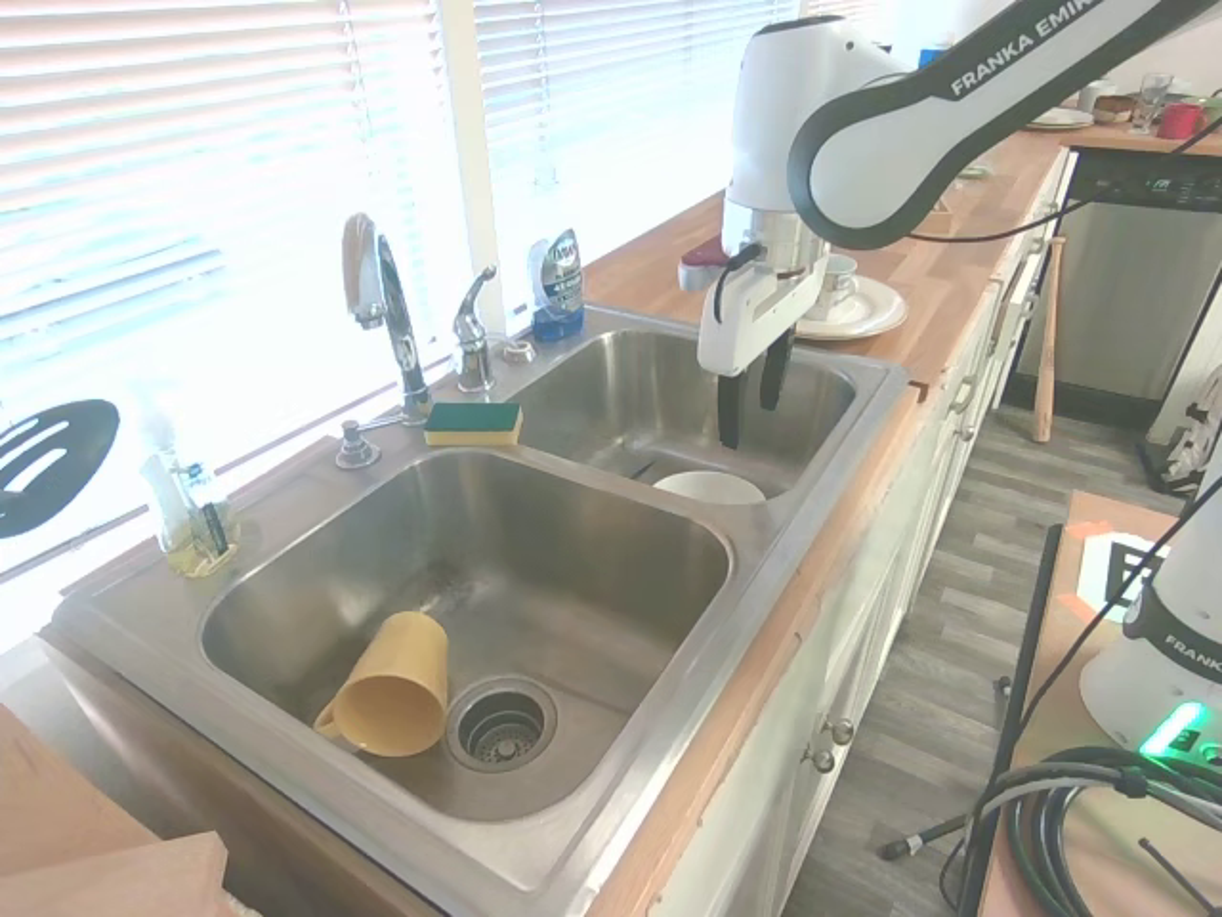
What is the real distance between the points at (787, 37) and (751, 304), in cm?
19.2
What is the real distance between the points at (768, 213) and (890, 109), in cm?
15.0
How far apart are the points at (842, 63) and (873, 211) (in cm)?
14.2
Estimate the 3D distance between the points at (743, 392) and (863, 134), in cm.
25.9
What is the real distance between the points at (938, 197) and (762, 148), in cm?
15.5
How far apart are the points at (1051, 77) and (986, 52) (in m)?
0.04
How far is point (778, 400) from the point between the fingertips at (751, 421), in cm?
4.2
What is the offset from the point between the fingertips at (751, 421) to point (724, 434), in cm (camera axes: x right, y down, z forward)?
-3.2, 1.5, -3.5
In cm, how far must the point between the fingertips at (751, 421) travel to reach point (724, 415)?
6.1
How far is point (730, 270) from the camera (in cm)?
59.6
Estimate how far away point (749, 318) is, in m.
0.62
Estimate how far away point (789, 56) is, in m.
0.55
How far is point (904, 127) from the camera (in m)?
0.46
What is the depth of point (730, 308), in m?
0.61
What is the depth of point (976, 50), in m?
0.44
